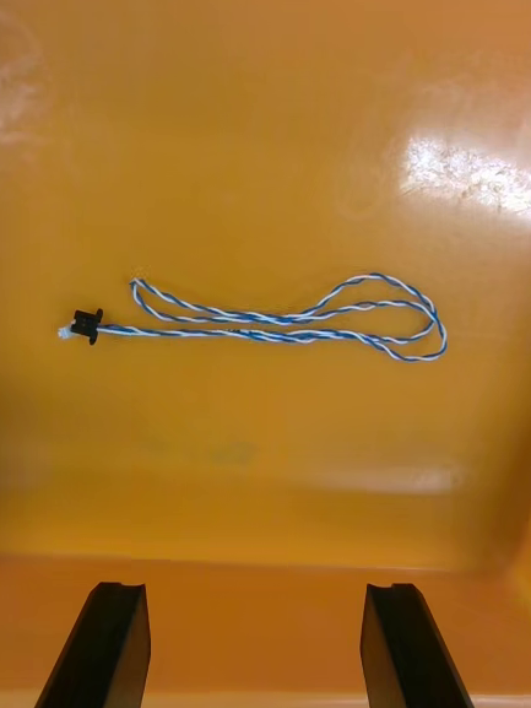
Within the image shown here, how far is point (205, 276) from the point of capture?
0.196 meters

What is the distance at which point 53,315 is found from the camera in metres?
0.194

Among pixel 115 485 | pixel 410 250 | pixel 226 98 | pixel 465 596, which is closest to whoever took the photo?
pixel 226 98

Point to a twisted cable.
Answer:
(287, 319)

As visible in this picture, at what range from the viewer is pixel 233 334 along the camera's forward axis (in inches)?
7.96

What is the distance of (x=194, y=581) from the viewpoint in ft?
0.766

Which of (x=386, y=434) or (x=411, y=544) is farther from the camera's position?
(x=411, y=544)

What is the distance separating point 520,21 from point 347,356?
0.461 ft

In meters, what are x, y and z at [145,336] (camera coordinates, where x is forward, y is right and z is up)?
(0.201, -0.050, 0.007)

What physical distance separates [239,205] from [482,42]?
107mm

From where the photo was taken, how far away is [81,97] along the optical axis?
0.171 meters

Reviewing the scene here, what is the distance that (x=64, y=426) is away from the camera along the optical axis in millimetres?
210

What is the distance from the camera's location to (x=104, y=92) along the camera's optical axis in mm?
171

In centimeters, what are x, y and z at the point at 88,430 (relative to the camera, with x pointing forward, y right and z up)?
(21.2, -7.8, -3.4)

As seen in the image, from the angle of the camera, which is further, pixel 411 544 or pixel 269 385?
pixel 411 544

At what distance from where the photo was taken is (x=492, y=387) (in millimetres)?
228

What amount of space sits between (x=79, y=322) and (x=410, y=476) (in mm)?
170

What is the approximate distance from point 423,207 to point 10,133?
15.9 cm
